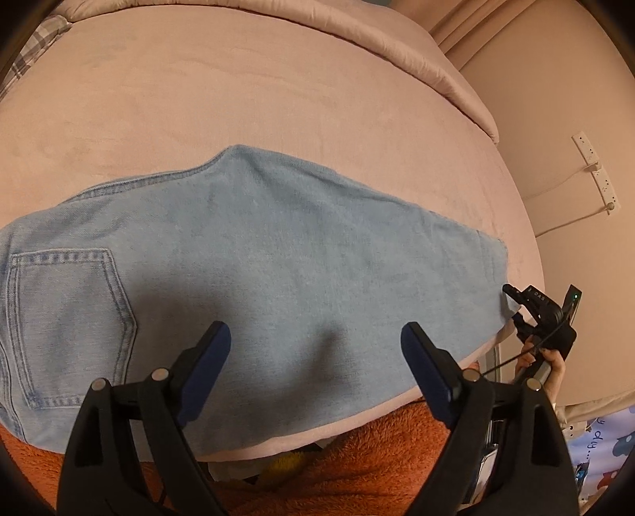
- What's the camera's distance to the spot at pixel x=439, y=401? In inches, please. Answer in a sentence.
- The spot at pixel x=439, y=401 lies at roughly 3 in from the camera.
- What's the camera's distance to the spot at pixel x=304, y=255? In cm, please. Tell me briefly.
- The depth of the spot at pixel x=304, y=255 is 17 cm.
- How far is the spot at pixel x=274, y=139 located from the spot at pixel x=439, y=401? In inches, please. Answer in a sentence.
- The distance of the spot at pixel x=274, y=139 from the spot at pixel x=439, y=401 is about 9 in.
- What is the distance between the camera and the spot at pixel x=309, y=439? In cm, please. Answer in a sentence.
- The spot at pixel x=309, y=439 has a depth from the camera of 14 cm.
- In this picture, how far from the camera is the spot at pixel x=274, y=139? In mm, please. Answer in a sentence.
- The distance between the lens and the spot at pixel x=274, y=139 is 205 mm.
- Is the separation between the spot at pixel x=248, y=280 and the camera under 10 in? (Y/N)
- Y
